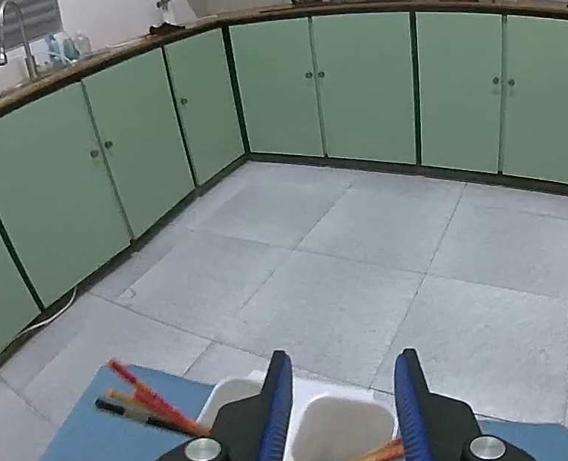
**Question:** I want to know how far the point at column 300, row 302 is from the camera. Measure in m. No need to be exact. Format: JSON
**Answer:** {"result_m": 1.39}

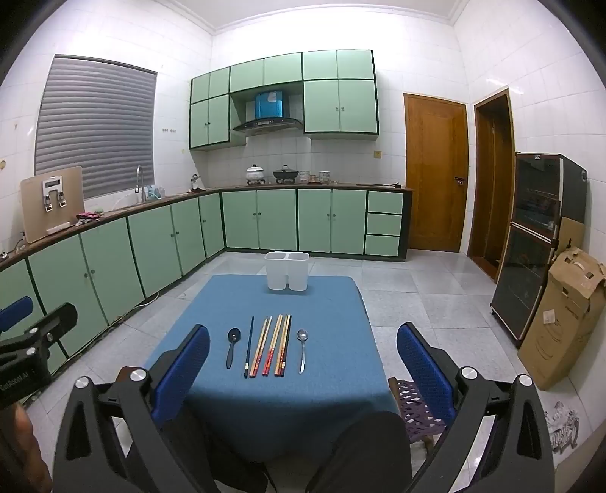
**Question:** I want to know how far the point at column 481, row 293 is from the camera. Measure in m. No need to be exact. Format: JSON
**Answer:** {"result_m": 1.64}

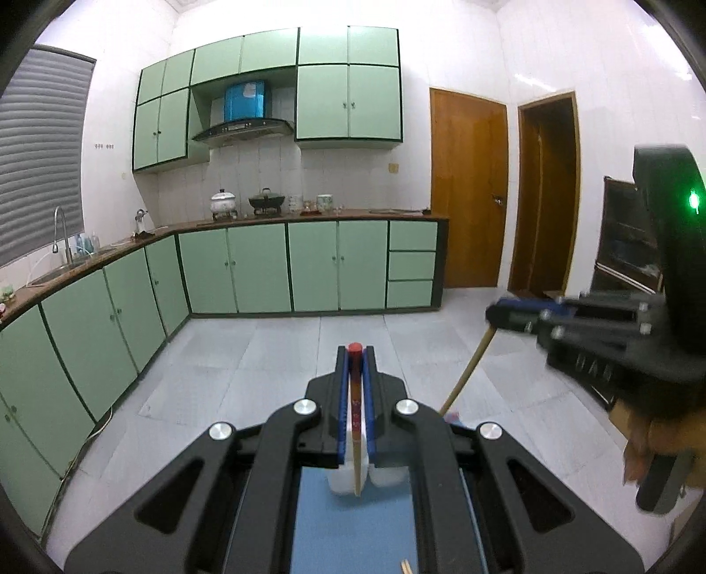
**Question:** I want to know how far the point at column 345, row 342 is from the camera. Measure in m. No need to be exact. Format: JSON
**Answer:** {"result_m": 1.78}

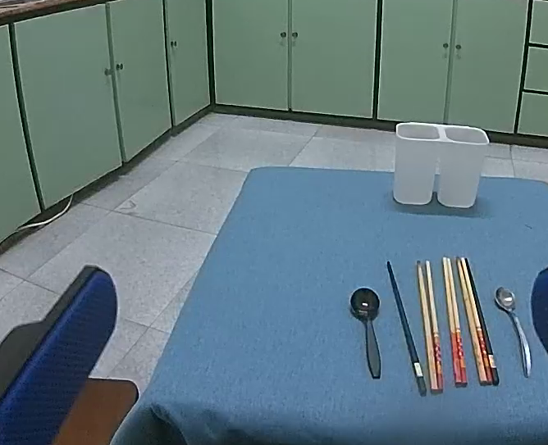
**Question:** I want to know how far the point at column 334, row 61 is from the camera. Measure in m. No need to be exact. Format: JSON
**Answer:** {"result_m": 2.44}

